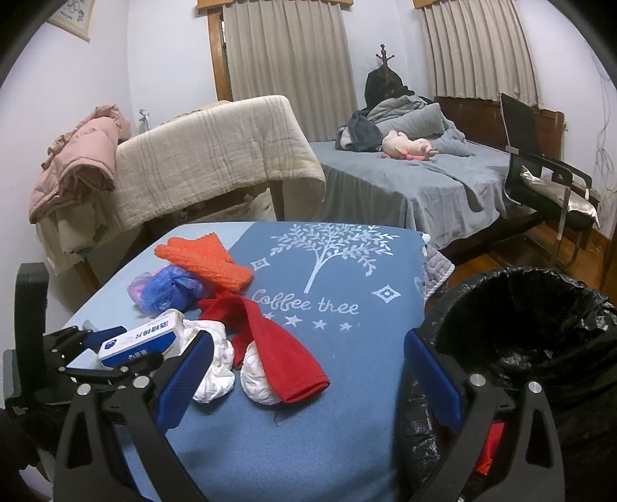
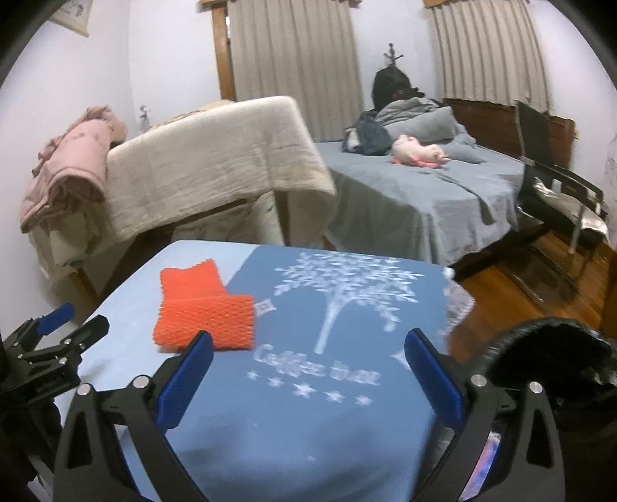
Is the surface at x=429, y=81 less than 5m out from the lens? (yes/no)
yes

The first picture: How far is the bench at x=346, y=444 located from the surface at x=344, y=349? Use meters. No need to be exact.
I get 0.09m.

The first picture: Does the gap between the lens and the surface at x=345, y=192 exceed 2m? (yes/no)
no

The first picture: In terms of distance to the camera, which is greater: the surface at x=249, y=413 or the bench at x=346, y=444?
The surface at x=249, y=413 is the farther one.

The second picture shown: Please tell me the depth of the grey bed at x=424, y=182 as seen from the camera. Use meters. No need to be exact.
About 0.79m.

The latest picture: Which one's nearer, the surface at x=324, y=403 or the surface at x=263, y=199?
The surface at x=324, y=403 is nearer the lens.

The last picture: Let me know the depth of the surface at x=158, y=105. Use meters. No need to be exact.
That's 1.65m.

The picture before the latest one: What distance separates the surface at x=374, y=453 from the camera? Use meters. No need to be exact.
Close to 0.13m.

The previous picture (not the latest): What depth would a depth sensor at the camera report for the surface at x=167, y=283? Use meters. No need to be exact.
Depth: 0.25m.

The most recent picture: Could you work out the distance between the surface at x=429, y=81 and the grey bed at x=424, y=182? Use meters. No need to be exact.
Looks like 2.78m.

